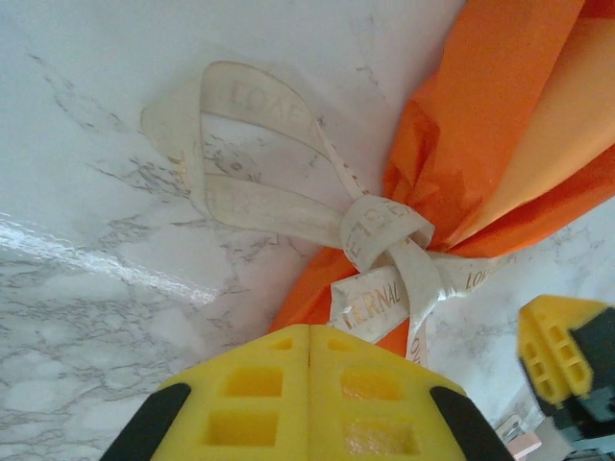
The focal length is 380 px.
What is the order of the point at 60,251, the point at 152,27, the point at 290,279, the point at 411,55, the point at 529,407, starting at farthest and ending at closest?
1. the point at 529,407
2. the point at 290,279
3. the point at 411,55
4. the point at 60,251
5. the point at 152,27

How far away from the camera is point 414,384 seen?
0.065m

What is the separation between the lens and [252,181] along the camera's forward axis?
0.190m

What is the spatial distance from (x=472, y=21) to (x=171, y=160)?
157 millimetres

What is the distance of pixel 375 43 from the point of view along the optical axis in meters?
0.185

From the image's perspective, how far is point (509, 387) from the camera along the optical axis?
1.537 feet

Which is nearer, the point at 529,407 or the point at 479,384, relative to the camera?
the point at 479,384

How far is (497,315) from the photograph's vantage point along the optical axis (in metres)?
0.367

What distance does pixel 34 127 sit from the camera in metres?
0.141

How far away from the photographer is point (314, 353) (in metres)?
0.075

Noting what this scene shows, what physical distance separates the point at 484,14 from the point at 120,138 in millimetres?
174

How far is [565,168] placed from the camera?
0.178 m

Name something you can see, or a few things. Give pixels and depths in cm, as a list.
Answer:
- marble table (77,288): 17.6 cm
- orange paper (500,125): 17.1 cm

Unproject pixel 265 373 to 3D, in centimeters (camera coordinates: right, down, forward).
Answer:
(-0.8, 2.7, 7.1)

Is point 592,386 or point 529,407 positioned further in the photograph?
point 529,407

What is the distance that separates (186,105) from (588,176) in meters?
0.210

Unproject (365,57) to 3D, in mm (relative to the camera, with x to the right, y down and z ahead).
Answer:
(30, -85, 186)

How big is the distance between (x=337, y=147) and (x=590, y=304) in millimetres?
185
